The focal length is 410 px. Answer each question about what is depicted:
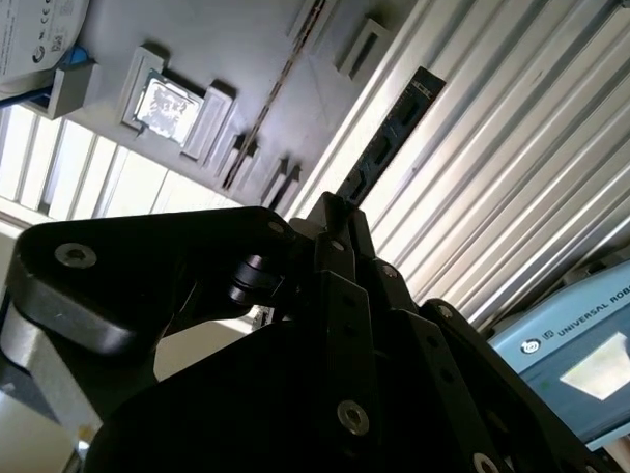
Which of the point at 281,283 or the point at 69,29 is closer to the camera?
the point at 281,283

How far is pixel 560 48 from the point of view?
10.52 inches

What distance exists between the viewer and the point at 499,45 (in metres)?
0.266

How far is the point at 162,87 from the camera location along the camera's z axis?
26.3 cm

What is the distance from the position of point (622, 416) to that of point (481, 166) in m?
0.327

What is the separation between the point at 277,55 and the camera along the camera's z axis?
0.866ft

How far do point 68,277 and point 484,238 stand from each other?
0.331m

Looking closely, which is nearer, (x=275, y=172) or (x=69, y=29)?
(x=69, y=29)

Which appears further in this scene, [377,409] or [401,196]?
[401,196]

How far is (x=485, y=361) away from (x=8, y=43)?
245 mm

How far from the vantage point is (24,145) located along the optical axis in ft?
0.982

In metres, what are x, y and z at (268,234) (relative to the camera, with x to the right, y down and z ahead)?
(-0.012, 0.000, 0.105)

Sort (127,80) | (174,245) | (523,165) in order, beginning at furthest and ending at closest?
(523,165)
(127,80)
(174,245)

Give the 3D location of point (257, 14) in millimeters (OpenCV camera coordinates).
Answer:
(-35, -137, 252)

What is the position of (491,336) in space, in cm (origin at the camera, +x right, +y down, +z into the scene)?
(16.1, 9.1, 36.9)

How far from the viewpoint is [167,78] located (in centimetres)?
26.2

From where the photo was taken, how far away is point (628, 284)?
12.68 inches

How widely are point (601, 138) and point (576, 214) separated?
0.064 m

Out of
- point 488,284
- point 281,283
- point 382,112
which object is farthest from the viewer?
point 488,284

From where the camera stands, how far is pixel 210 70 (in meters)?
0.268

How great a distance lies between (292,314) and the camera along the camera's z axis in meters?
0.103

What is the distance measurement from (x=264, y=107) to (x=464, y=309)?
0.841 feet
